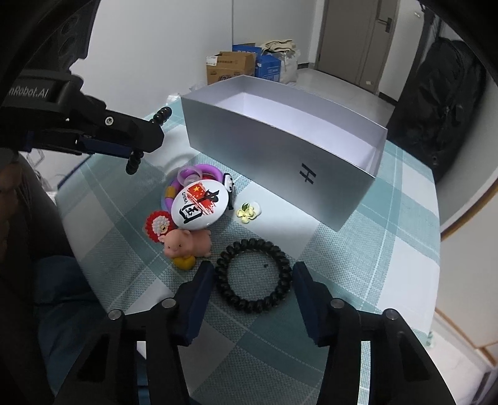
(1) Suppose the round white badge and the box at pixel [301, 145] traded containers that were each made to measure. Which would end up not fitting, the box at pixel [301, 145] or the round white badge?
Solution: The box
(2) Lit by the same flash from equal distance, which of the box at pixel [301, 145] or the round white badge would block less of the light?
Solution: The round white badge
